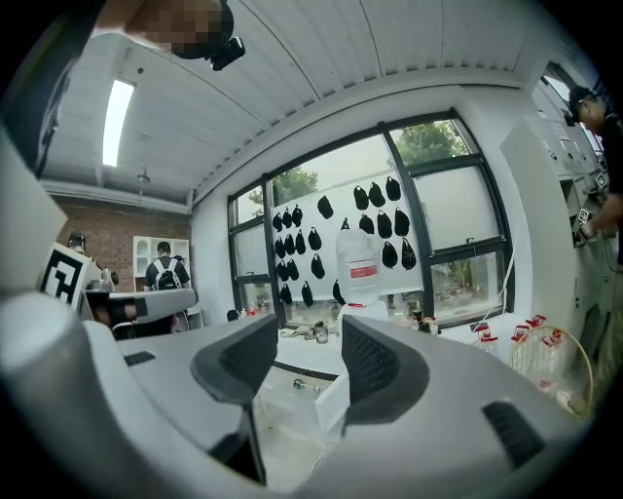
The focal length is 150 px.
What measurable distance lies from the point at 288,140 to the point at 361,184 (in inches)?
40.29

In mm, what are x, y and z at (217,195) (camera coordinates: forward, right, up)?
(2230, -1643, 879)

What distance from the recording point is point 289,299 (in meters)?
1.783

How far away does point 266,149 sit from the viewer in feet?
5.498

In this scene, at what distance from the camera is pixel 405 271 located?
4.036 ft

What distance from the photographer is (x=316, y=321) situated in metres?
1.642

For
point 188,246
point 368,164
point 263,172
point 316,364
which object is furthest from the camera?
point 188,246

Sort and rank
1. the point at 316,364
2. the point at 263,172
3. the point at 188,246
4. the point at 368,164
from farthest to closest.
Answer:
the point at 188,246 > the point at 263,172 > the point at 368,164 > the point at 316,364

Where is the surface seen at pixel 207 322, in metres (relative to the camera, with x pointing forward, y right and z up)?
(2.203, -1.923, -1.407)

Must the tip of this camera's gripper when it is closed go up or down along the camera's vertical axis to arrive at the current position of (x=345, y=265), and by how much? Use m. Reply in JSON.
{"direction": "down", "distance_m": 0.068}

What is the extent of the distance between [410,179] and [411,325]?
4.591 feet

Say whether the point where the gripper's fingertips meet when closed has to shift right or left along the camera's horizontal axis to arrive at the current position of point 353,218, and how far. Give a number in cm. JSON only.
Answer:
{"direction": "right", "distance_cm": 43.8}

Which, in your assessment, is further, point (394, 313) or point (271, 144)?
point (271, 144)

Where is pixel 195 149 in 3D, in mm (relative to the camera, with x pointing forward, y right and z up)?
(1479, -1599, 1319)

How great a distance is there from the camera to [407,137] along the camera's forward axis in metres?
1.213

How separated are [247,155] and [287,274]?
1.658 meters

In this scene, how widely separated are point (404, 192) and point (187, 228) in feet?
12.319

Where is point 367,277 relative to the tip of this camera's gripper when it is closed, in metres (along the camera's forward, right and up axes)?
(0.719, 0.333, -0.132)

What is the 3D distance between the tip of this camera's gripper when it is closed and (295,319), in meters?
1.905

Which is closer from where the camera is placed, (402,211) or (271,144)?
(402,211)

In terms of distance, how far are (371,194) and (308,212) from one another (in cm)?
74.0

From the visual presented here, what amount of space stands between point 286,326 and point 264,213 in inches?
60.85

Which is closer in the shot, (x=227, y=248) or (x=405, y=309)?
(x=405, y=309)

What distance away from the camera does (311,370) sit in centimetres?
123.2

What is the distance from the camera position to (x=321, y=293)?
1615 millimetres

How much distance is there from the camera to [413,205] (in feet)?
3.791

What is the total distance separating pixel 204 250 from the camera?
227.9 cm
